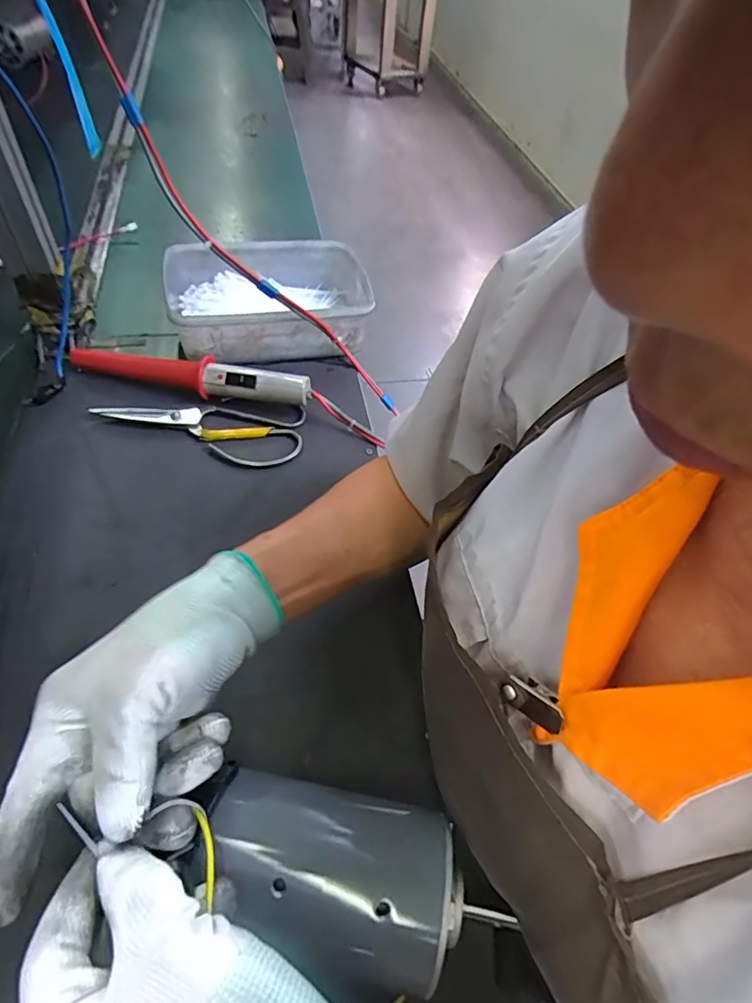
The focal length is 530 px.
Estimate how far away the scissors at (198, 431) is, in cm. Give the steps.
Opposite edges: (87, 409), (305, 419)
Physical span across the line of sight ≈ 21.2 cm
Span in the image = √((305 − 87)² + (419 − 409)²) = 218 px
Depth = focal length × physical span ÷ span in the image = 530 × 21.2 ÷ 218 = 51.5 cm
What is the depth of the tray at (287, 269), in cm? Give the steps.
Opposite edges: (163, 284), (368, 276)
Physical span across the line of sight ≈ 23.5 cm
Span in the image = √((368 − 163)² + (284 − 276)²) = 205 px
Depth = focal length × physical span ÷ span in the image = 530 × 23.5 ÷ 205 = 60.8 cm
